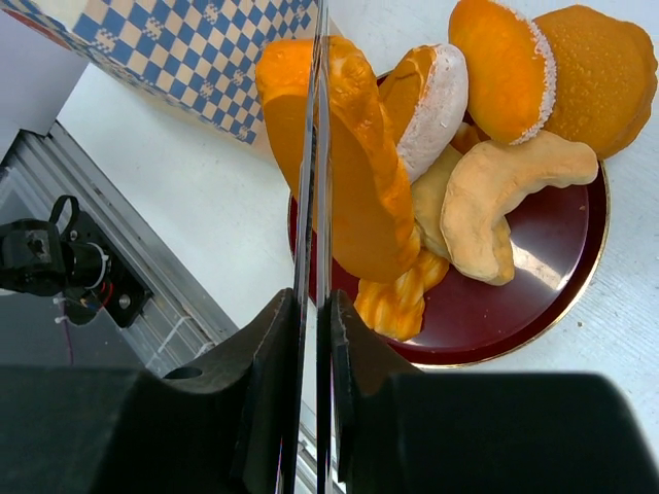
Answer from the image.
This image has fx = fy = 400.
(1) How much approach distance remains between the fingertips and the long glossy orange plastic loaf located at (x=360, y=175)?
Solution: 9.5 centimeters
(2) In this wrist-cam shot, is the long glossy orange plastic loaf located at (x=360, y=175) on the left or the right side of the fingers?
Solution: Right
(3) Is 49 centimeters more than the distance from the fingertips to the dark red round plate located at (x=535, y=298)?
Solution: Yes
